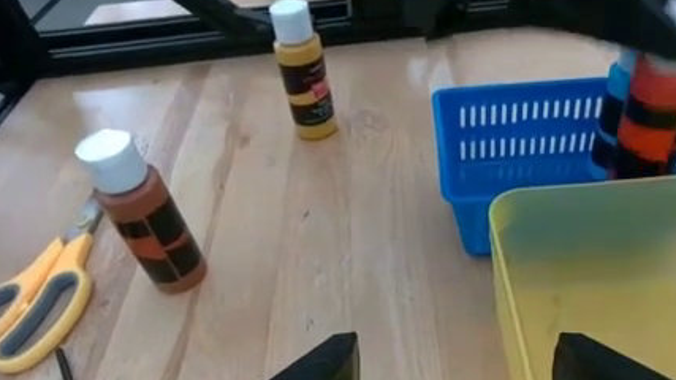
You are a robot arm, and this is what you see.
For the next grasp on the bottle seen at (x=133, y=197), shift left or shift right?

Looks like left.

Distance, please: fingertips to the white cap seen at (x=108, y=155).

Approximately 21.8 centimeters.

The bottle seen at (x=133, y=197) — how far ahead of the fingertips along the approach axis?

Around 16.1 centimeters to go.

